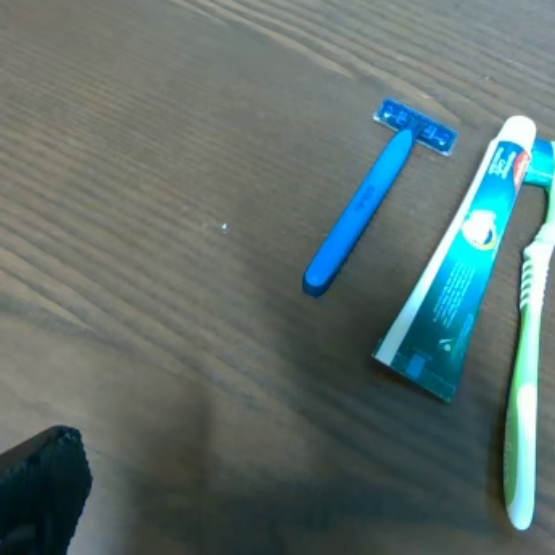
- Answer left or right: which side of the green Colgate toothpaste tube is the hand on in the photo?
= left
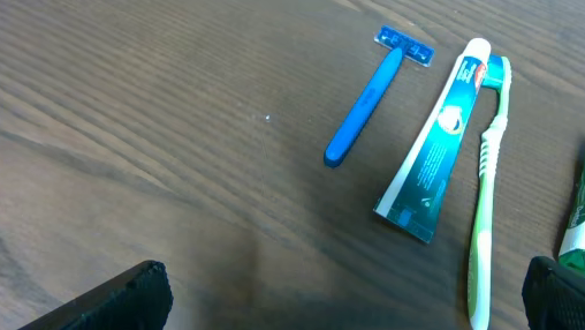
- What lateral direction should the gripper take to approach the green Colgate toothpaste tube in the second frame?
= right
